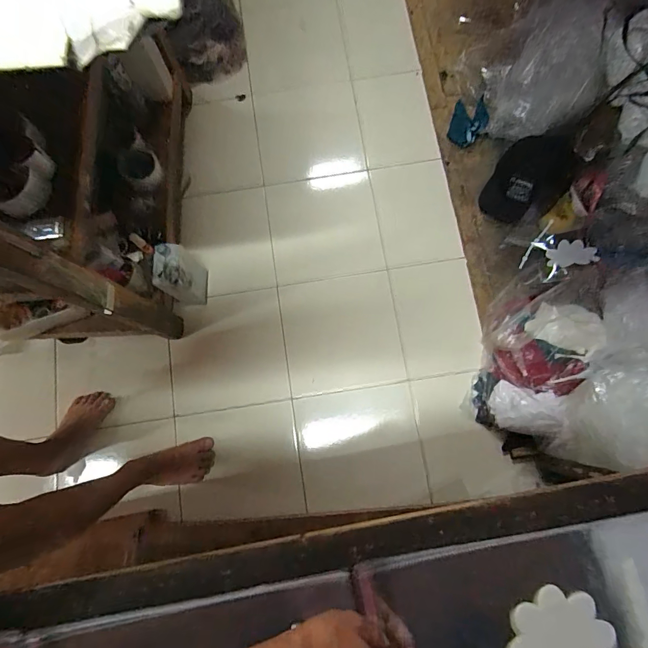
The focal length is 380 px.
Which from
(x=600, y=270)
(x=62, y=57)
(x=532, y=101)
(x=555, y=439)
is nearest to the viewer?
(x=62, y=57)

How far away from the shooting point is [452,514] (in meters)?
0.470

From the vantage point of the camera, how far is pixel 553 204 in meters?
1.013

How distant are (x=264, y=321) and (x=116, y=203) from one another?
433 mm

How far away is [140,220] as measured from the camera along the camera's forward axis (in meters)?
0.891

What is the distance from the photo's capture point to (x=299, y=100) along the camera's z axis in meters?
1.224

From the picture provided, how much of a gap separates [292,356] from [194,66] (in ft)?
2.958

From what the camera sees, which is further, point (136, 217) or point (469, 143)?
point (469, 143)

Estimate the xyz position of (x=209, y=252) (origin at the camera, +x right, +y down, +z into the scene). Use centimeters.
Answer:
(-30.6, -19.2, 102.4)

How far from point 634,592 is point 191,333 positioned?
94.3 centimetres

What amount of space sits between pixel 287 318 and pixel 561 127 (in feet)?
2.953

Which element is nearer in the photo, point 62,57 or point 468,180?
point 62,57

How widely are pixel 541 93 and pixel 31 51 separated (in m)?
1.224

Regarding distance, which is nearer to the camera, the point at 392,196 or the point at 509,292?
the point at 509,292

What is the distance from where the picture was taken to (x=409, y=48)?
1223 millimetres

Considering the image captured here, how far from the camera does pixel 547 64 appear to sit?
40.98 inches

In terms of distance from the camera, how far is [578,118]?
1029mm

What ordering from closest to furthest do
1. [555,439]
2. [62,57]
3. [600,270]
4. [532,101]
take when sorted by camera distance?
[62,57] < [555,439] < [600,270] < [532,101]

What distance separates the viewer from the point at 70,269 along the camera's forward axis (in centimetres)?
57.7

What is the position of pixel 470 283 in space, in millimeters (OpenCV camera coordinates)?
(393, -109, 1027)

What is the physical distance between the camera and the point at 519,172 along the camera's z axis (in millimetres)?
1031

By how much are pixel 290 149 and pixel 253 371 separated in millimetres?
846

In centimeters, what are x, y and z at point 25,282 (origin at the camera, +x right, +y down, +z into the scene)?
(-41.1, -5.7, 52.8)
